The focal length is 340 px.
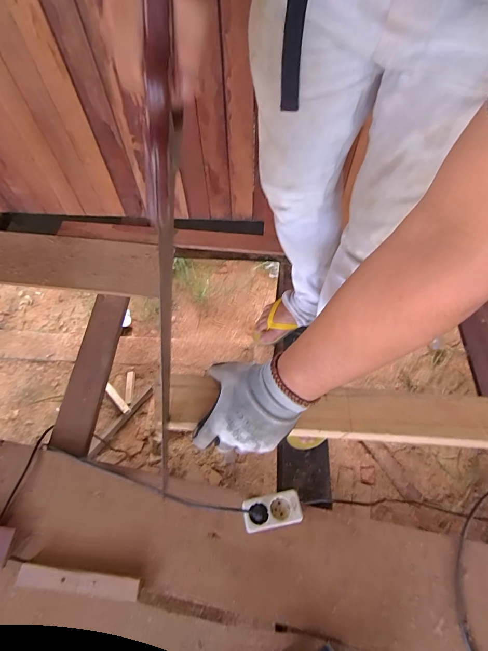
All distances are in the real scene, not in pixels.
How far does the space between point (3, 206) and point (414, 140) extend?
1.169 metres

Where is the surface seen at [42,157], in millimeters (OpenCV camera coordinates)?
(-541, -452, 906)

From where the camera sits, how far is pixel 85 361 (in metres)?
0.829

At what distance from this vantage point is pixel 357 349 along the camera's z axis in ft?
0.923

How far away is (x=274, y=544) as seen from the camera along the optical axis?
64.4cm

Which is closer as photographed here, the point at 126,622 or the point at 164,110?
the point at 164,110

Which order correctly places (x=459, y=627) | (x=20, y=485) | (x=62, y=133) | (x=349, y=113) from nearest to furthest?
(x=349, y=113)
(x=459, y=627)
(x=20, y=485)
(x=62, y=133)

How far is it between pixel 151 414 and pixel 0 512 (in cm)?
94.5

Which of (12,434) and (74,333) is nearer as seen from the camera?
(12,434)

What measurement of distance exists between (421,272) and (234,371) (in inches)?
9.37

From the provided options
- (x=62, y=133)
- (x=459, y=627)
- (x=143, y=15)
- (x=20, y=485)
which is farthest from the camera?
(x=62, y=133)

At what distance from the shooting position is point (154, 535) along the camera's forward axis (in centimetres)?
64.8

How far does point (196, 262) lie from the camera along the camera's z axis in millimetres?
1986

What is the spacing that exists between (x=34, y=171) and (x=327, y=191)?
33.43 inches

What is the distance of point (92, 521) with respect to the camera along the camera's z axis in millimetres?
658

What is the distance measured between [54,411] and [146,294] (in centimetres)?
109.9

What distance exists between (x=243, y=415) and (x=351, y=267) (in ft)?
1.000

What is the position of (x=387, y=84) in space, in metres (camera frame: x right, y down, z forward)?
(0.176, -0.296, 0.415)

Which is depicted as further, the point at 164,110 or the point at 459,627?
the point at 459,627

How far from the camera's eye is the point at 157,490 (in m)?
0.686

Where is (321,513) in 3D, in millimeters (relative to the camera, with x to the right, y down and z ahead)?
(153, 373, 669)

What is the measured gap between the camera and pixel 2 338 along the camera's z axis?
183.0cm

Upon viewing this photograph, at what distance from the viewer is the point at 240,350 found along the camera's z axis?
1772 millimetres
